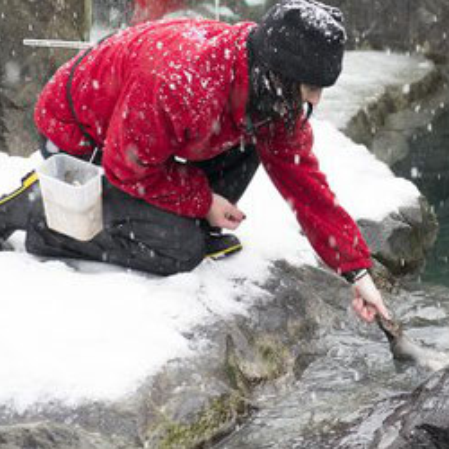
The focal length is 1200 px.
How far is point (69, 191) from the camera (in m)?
4.027
